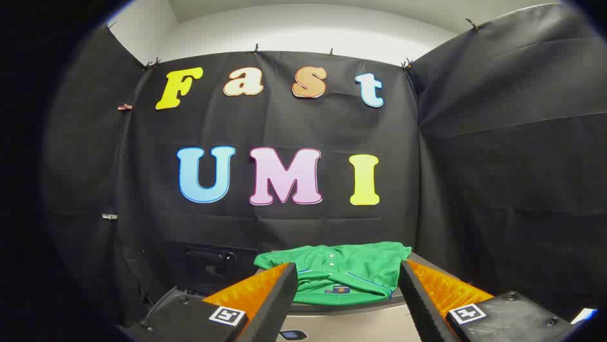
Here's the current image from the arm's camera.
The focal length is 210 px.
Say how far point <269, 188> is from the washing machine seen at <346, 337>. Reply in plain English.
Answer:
Going straight from point <269, 188> to the washing machine seen at <346, 337> covers 0.809 m.
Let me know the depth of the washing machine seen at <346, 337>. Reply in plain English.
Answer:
Judging by eye, the washing machine seen at <346, 337> is 0.273 m from the camera.
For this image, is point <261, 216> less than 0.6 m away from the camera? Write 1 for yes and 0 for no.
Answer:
0
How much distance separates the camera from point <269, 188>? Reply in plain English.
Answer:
In camera coordinates, point <269, 188> has a depth of 1.004 m.
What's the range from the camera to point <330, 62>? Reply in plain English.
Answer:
The image puts point <330, 62> at a depth of 1.183 m.
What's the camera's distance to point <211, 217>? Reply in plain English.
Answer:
Seen from the camera, point <211, 217> lies at a depth of 0.948 m.
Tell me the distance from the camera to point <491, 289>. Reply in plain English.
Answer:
The distance between the lens and point <491, 289> is 0.477 m.
